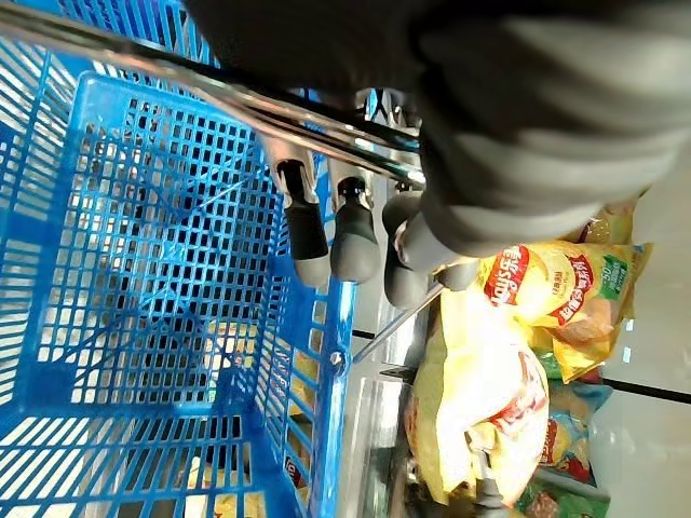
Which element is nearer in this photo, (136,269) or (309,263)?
(309,263)

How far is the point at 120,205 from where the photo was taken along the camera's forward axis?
35.9 centimetres

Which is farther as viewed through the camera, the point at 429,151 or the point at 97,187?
the point at 97,187

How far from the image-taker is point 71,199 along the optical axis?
0.341 m

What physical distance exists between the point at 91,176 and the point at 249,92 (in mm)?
364

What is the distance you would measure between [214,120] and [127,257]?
0.179 m

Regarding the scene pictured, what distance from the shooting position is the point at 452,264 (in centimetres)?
11.1

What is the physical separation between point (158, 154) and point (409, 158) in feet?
1.211

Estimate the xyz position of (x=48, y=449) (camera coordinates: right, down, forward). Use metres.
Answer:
(-0.248, 0.139, 0.272)

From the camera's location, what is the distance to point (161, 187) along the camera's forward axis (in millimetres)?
373

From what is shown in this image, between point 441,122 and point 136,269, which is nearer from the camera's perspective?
point 441,122

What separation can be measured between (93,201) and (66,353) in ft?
0.511

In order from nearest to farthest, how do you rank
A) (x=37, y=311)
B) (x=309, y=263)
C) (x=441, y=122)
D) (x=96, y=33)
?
(x=441, y=122)
(x=96, y=33)
(x=309, y=263)
(x=37, y=311)

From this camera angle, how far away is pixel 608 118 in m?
0.042

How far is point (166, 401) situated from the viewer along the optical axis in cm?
36.2

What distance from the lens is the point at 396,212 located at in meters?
0.128

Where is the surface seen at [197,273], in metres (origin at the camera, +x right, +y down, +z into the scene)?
(-0.178, -0.005, 0.386)

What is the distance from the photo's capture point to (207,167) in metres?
0.390

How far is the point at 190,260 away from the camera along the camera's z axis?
384 millimetres

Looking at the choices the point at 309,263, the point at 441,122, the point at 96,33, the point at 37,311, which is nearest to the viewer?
the point at 441,122

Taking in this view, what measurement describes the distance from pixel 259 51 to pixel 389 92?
6.4 cm

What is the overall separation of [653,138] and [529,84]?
0.061 feet

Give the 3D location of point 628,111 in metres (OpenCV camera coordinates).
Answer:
(0.034, -0.020, 0.041)
